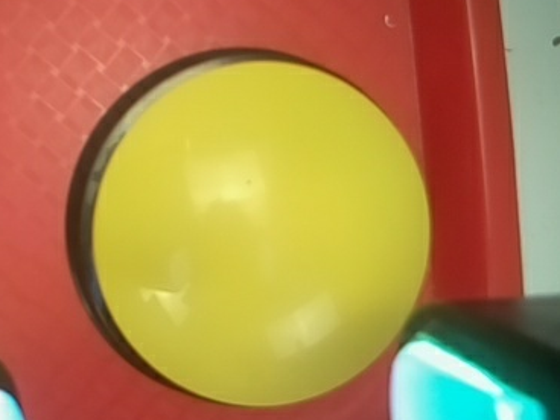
Comparing the yellow button @ (256,230) with point (432,245), the nearer to the camera is the yellow button @ (256,230).
Comparing point (335,381) with point (391,113), the nearer to the camera is point (335,381).
Comparing point (411,98) with point (309,244), the nearer to the camera is point (309,244).
Comparing point (241,84) with point (37,291), the nearer to the camera is point (241,84).
A string stretched from the yellow button @ (256,230) to point (309,244) would measure one centimetre.
Between point (37,291) and point (432,245), the distance is eleven centimetres.
